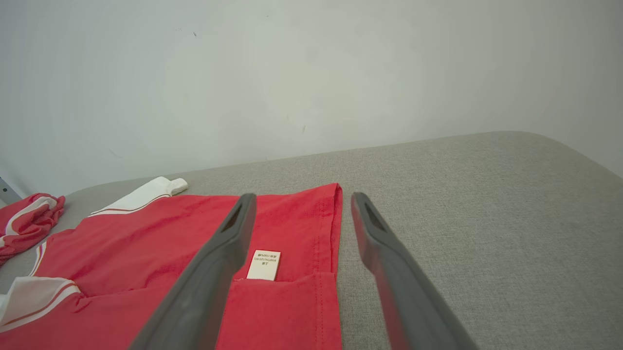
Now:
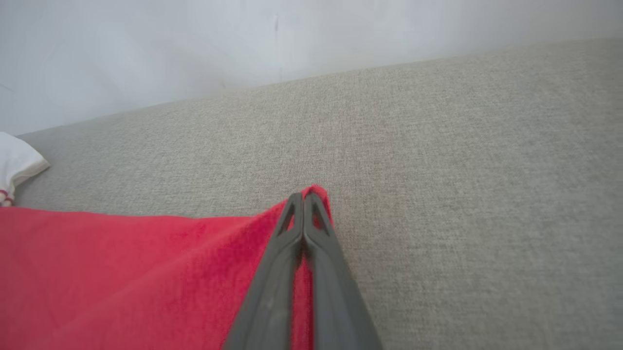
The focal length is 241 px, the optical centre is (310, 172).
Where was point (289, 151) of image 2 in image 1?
[318, 176]
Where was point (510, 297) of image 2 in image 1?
[394, 206]
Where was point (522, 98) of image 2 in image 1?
[414, 157]
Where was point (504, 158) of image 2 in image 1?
[401, 175]
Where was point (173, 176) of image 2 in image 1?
[265, 186]
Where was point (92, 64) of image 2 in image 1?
[186, 142]
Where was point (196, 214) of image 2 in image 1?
[281, 196]
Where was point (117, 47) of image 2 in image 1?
[207, 134]
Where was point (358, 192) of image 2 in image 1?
[347, 186]
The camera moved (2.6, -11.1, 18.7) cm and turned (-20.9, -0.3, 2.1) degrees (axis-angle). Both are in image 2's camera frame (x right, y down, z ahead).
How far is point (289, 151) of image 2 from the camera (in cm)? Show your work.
Same point in image 1: (318, 176)
Lens distortion: small
With the camera's turn undone = (318, 176) rotated by (20.9, 0.3, -2.1) degrees = (318, 84)
Parallax in y = 84 - 151 = -67 px
Pixels from centre = 84 - 172 = -88 px
Depth = (focal length * move down - pixels from centre * move ahead) / parallax = (241 * (-11.1) - (-88) * 18.7) / (-67) = (-2675.1 - (-1645.6)) / (-67) = -1029.5 / (-67) = 15.4 cm
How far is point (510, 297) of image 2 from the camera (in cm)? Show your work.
Same point in image 1: (394, 206)
Lens distortion: too large to triangulate
Estimated depth: about 8.4 cm
